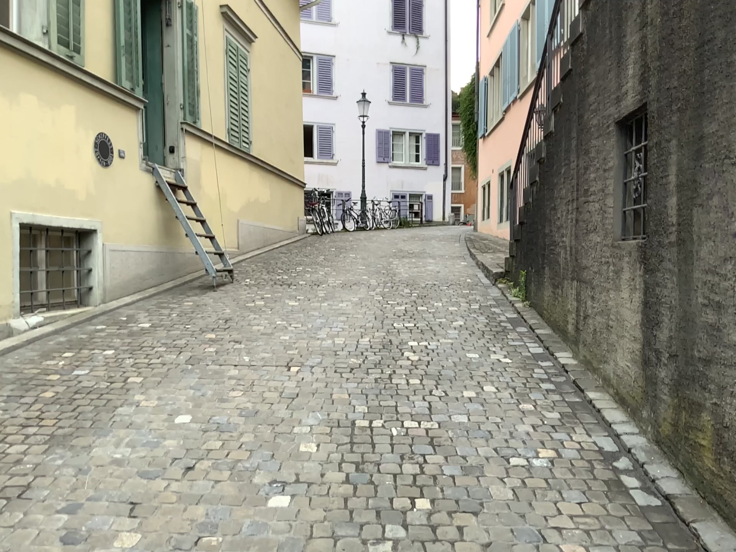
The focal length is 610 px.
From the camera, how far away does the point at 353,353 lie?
15.1ft

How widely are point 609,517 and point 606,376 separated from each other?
1486 mm

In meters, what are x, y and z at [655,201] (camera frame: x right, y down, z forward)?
(1.49, -0.38, 3.11)

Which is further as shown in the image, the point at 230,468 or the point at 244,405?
the point at 244,405

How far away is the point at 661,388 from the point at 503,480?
954 mm

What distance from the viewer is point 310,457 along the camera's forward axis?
9.74 feet

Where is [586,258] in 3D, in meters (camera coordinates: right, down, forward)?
(1.56, -0.12, 4.25)

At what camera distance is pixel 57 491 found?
102 inches

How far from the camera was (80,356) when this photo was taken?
4.38 meters

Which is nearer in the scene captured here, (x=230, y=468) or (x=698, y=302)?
(x=698, y=302)

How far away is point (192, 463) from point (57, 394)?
1329 millimetres

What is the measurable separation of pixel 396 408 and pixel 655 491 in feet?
4.65

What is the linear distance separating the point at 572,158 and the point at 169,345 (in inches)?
134

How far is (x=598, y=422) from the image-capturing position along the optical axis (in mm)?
3404

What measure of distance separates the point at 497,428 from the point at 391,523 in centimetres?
111

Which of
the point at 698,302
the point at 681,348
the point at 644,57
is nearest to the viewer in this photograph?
the point at 698,302

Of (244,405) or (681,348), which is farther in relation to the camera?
(244,405)

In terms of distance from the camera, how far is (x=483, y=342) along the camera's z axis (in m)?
4.94

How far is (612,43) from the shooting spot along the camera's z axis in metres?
3.78

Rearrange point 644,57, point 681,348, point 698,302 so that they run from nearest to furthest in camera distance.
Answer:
point 698,302
point 681,348
point 644,57

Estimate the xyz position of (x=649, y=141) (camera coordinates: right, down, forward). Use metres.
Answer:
(1.50, -0.71, 3.19)

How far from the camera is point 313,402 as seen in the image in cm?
365

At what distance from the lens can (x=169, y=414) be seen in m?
3.42
